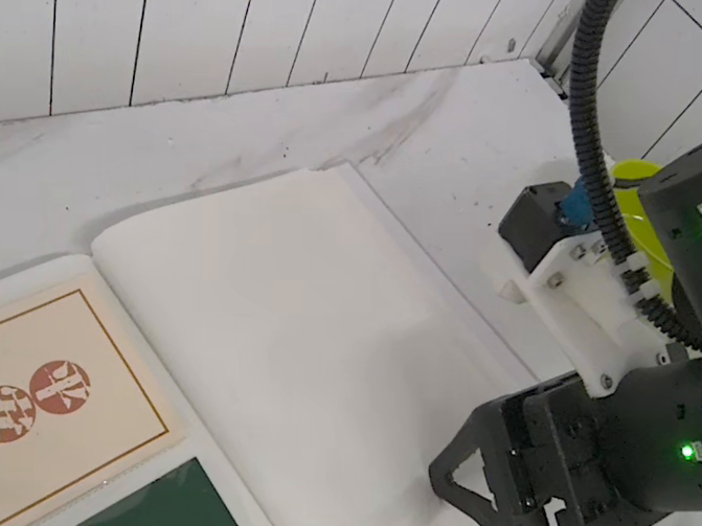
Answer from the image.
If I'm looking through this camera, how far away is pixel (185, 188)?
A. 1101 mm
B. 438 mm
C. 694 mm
B. 438 mm
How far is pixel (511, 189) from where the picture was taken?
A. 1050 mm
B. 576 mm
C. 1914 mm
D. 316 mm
B. 576 mm
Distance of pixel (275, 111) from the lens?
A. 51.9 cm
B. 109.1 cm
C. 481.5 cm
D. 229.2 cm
A. 51.9 cm
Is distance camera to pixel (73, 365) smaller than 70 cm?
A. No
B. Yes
B. Yes
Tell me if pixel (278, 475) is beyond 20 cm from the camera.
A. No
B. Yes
B. Yes
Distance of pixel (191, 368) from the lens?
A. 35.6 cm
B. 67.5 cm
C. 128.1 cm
A. 35.6 cm
